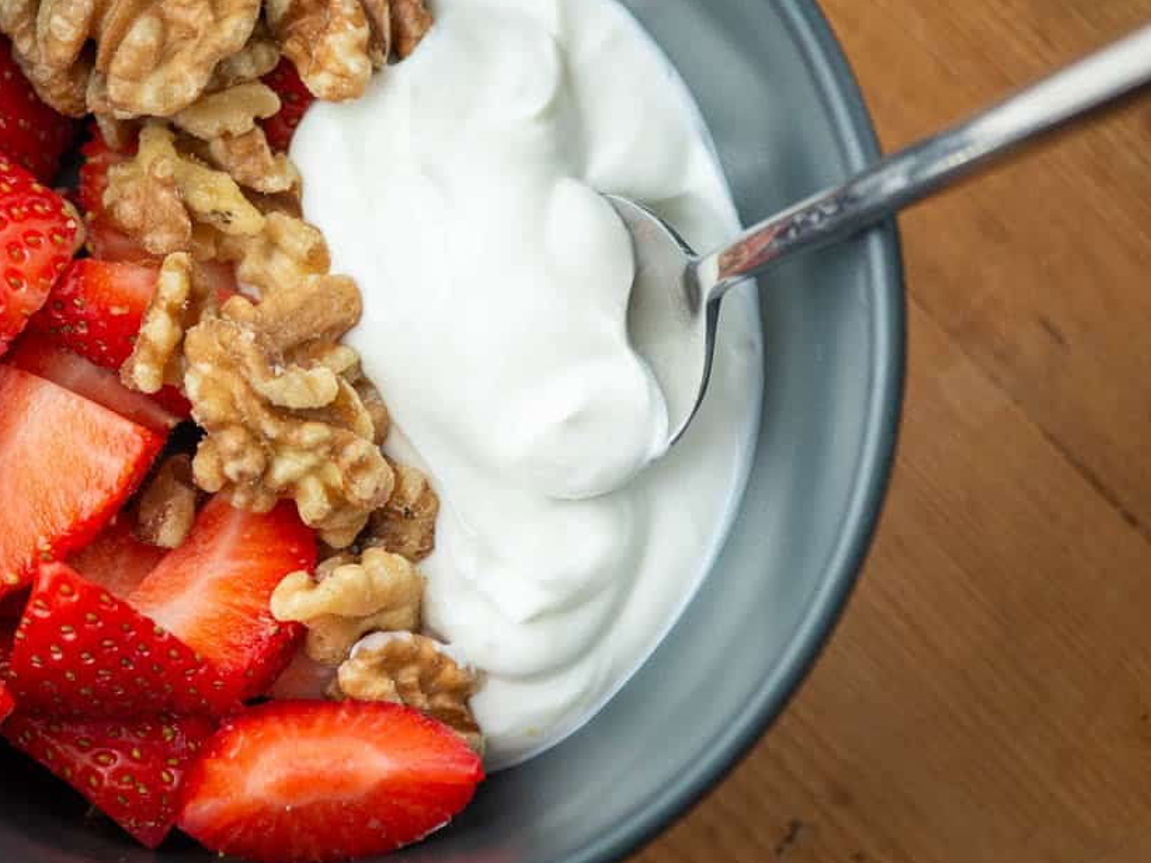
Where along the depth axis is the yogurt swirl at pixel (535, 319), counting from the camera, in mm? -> 261mm or so.
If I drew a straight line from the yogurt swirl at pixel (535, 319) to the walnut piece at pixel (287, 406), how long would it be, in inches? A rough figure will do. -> 1in or so.
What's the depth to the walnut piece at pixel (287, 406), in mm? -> I'd estimate 263mm.
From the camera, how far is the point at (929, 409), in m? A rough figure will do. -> Depth: 0.30m.
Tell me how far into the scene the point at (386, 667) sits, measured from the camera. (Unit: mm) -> Roughly 265mm from the viewpoint.
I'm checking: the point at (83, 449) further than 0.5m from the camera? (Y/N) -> N
